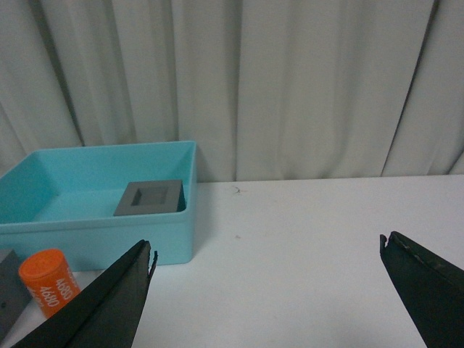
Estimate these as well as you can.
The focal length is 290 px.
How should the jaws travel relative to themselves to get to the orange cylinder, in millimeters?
214 mm to the left / 186 mm down / 143 mm forward
